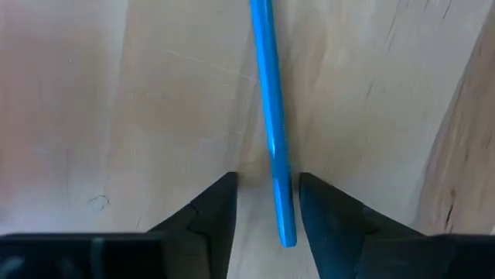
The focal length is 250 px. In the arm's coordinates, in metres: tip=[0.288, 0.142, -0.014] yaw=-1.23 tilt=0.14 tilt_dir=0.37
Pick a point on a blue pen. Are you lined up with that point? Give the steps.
Blue pen: pixel (272, 116)
Where the gripper would land: (272, 185)
Offset right in the picture: about -0.001 m
Offset up in the picture: about 0.031 m
Picture right, in the arm's axes = (cos(yaw), sin(yaw)) = (cos(-1.23), sin(-1.23)) = (0.334, -0.942)
Picture up, in the arm's axes = (-sin(yaw), cos(yaw)) = (0.942, 0.334)
Move = offset right * picture right + offset up * picture up = -0.001 * (0.334, -0.942) + 0.031 * (0.942, 0.334) = (0.029, 0.011) m
New position = tip + move = (0.288, 0.142) + (0.029, 0.011) = (0.317, 0.153) m
Length of the move = sqrt(0.029^2 + 0.011^2) = 0.031 m
Lined up (within 0.02 m)? 0.031 >= 0.02, so no
